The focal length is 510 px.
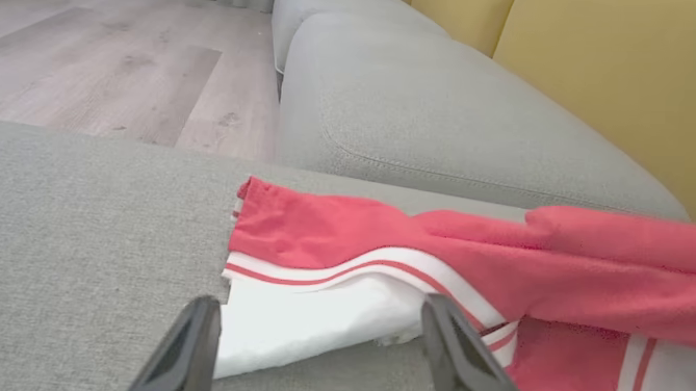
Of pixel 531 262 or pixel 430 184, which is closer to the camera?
pixel 531 262

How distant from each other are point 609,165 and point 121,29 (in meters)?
2.132

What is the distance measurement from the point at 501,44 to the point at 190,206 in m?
1.501

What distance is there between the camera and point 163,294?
0.232 metres

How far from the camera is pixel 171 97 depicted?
1640 millimetres

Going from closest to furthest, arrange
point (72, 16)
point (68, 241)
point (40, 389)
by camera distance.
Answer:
point (40, 389) → point (68, 241) → point (72, 16)

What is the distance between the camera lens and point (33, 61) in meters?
1.623

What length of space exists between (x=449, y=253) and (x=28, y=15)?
8.104 feet

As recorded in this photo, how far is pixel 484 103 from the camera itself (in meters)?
0.832

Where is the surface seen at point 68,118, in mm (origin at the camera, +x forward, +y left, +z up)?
(1302, 722, 201)

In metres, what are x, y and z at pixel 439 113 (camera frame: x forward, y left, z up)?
(0.738, -0.126, 0.111)

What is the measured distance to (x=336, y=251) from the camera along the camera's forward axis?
0.250 m

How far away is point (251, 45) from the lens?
256.0cm

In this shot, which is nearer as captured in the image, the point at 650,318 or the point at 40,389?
the point at 40,389

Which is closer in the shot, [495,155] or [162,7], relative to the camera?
[495,155]

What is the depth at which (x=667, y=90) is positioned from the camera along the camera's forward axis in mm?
914

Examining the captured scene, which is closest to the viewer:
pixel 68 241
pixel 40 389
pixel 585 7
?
pixel 40 389

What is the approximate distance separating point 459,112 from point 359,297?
0.583 meters

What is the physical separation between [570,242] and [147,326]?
0.645ft

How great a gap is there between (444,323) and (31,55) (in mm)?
1962

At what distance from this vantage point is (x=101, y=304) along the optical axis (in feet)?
0.712

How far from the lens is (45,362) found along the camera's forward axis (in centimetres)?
18.3

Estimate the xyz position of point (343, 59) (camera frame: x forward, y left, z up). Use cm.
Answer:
(96.0, 0.9, 24.2)
